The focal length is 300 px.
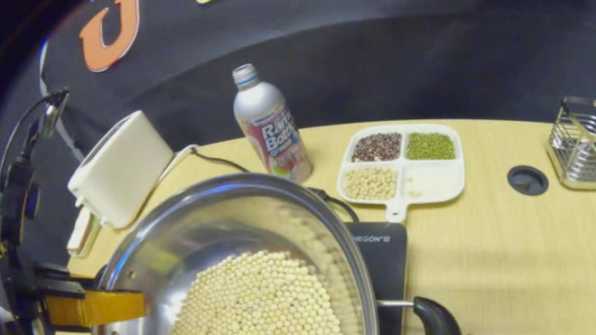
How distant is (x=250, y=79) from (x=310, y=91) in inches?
9.91

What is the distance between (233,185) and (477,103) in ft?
1.52

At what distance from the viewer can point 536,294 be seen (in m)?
0.17

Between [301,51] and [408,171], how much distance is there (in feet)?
1.07

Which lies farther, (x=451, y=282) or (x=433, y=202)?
(x=433, y=202)

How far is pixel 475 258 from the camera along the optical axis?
0.732 feet

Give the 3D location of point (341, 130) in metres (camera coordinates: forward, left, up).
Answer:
(0.489, -0.070, 0.071)

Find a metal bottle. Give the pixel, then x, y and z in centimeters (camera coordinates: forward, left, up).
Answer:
[272,125], at (35.4, 3.4, 5.9)

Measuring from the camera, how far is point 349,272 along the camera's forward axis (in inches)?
5.90

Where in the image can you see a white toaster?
[118, 165]

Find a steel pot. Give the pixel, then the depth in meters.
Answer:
[189, 234], 0.256 meters

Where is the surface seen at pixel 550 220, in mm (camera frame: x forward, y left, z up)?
(214, -260, -52)

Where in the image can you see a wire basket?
(582, 143)

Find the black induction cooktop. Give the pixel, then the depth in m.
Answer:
[384,261], 0.217 m

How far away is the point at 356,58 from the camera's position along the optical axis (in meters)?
0.48

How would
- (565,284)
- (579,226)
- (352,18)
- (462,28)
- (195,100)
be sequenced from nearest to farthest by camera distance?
(565,284), (579,226), (462,28), (352,18), (195,100)

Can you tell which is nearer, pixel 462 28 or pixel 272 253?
pixel 272 253

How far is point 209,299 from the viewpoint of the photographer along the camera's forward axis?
235 millimetres

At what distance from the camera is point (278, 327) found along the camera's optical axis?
7.50 inches

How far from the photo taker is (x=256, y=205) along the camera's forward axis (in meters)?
0.23

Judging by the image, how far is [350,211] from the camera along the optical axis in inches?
12.62

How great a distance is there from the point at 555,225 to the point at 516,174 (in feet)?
0.31
